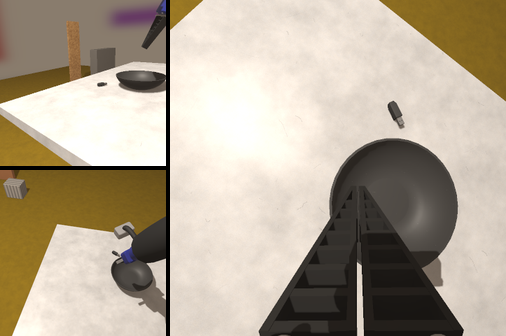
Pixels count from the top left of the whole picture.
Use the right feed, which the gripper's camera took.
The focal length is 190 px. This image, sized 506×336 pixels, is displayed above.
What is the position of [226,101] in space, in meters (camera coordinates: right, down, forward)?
(-0.150, -0.091, 0.278)

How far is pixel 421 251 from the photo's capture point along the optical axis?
242 mm

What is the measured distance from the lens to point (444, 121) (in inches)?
11.73

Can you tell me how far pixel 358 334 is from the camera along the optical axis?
25.4 centimetres

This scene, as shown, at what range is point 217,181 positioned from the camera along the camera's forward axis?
265mm

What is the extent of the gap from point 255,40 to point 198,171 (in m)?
0.200

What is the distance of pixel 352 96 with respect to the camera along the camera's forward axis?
0.292 metres

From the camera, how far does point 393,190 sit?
0.902 ft

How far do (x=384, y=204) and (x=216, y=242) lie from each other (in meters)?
0.223

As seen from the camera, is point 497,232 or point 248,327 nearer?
point 248,327

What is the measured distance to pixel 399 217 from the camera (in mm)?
271

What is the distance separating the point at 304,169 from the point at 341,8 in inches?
10.35

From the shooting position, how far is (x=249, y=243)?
0.259m

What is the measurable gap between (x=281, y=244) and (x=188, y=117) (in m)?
0.206

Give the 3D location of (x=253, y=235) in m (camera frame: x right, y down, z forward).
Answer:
(-0.108, 0.087, 0.260)
